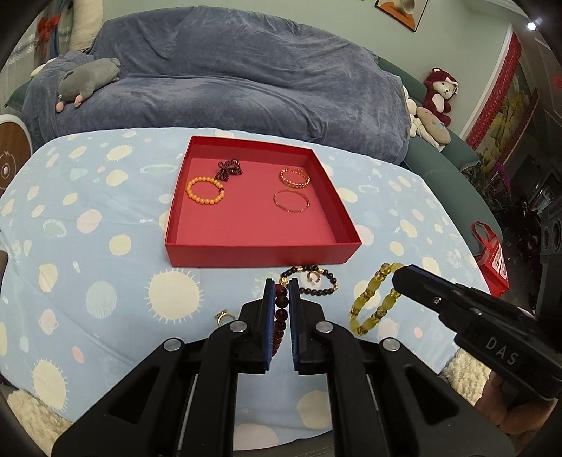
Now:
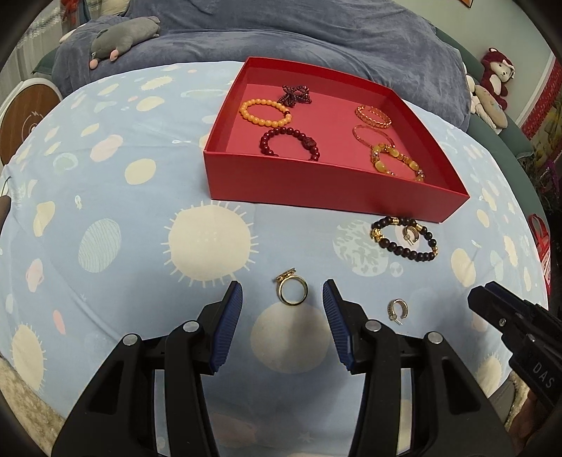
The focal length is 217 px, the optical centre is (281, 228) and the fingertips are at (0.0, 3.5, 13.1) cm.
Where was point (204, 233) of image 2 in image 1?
[170, 291]
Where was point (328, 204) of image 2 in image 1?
[249, 264]
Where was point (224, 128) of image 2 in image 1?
[176, 214]
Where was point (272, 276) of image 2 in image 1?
[213, 314]
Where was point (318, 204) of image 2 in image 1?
[242, 265]
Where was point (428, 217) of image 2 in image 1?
[331, 261]
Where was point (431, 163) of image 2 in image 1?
[337, 218]
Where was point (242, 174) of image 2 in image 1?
[189, 254]
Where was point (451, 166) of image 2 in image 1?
[350, 221]
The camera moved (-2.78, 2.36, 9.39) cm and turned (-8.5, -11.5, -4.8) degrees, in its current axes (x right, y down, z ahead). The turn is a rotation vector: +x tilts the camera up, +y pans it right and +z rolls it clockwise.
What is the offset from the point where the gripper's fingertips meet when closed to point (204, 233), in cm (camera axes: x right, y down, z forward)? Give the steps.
Same point in image 1: (170, 291)
Lens distortion: too large to triangulate
Depth by eye ≈ 14.8 cm
Right of the camera ≈ -5.5 cm
Down from the camera ≈ 0.4 cm
From the fingertips = (right, down, depth) - fingertips = (-5.5, 0.4, 14.8) - (0.0, 3.5, 13.1) = (-5.5, -3.1, 1.7) cm
Between the fingers? no
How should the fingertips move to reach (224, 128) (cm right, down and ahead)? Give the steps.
Same point in image 1: (176, 214)
Lens distortion: too large to triangulate
Depth by eye ≈ 17.1 cm
Right of the camera ≈ -5.0 cm
Down from the camera ≈ -8.8 cm
From the fingertips = (right, down, depth) - fingertips = (-5.0, -8.8, 17.1) - (0.0, 3.5, 13.1) = (-5.0, -12.3, 4.0) cm
Between the fingers? no
